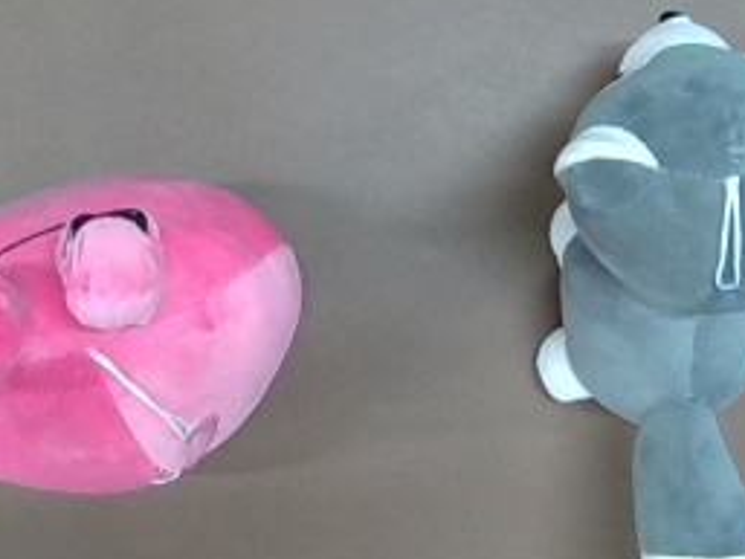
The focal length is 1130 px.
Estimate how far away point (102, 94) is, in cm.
60.0
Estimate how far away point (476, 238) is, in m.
0.604
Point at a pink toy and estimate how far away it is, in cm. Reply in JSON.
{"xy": [94, 334], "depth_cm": 45.4}
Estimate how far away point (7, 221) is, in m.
0.494
